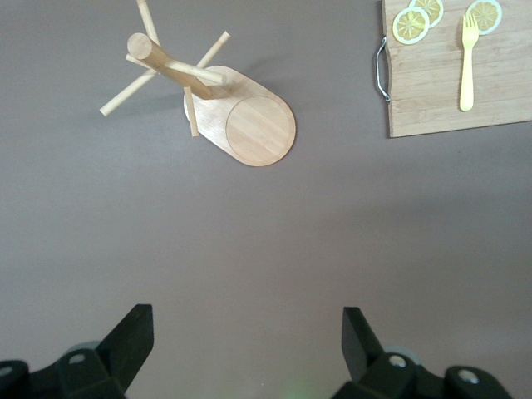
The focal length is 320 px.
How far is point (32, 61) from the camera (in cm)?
59.1
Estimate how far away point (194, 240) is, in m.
0.641
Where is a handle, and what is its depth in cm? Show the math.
Position in the image: (466, 91)
Edges: (466, 49), (466, 110)
Apparent span = 110 - 49 = 61 px
True span: about 10.3 cm
Depth = focal length * true span / apparent span = 320 * 10.3 / 61 = 54.0 cm
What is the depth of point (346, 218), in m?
0.627
